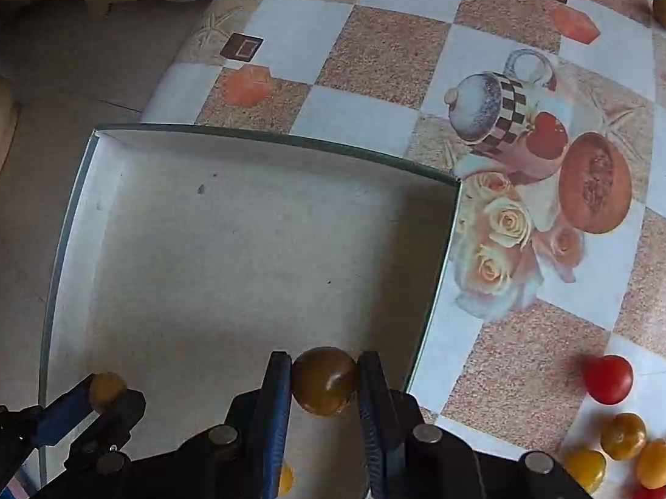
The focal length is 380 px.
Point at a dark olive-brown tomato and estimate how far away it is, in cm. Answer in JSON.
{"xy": [324, 381], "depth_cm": 11.4}
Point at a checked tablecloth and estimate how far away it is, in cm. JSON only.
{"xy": [392, 38], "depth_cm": 18.1}
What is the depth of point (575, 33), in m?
0.146
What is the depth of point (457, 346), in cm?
15.7
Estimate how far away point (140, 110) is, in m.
1.003
